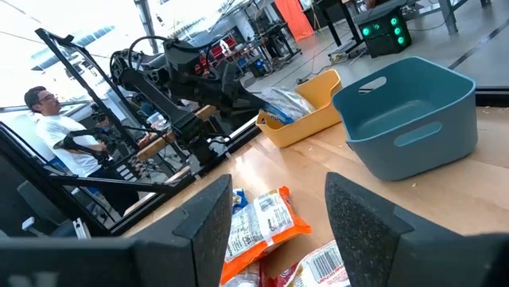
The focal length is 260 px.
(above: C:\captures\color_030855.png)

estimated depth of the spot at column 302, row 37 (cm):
485
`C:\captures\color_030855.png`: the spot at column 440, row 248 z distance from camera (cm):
4
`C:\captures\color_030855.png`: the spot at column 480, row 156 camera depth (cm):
29
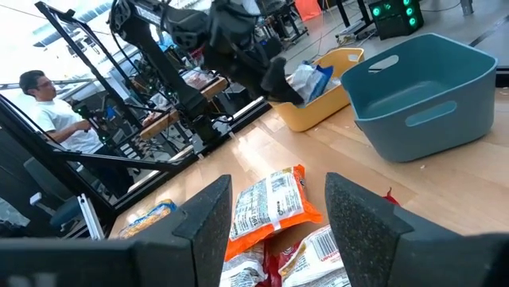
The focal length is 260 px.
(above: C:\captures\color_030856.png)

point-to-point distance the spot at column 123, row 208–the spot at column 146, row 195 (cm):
7
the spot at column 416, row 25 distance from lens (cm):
301
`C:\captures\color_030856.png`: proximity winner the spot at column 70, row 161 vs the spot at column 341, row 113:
spot at column 341, row 113
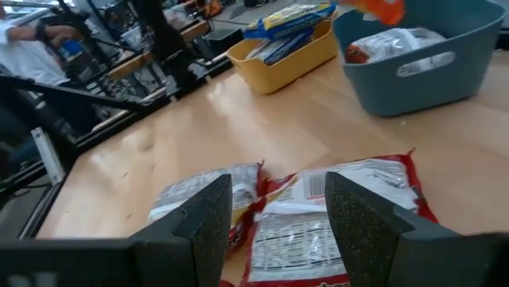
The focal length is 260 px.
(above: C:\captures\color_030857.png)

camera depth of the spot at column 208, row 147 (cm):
43
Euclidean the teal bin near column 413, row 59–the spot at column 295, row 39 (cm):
26
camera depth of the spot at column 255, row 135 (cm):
40
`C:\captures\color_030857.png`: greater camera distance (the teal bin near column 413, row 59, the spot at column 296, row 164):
spot at column 296, row 164
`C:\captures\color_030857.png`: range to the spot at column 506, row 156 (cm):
21
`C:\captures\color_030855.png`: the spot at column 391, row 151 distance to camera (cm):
29
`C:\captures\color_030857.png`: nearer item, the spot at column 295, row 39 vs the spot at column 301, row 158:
spot at column 301, row 158
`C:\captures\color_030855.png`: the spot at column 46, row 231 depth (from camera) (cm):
275
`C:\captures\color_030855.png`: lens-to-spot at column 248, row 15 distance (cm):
469
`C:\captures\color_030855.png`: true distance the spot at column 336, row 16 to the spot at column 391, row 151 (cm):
468
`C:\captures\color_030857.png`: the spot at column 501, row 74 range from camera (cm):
28
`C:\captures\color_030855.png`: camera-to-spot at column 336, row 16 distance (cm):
428
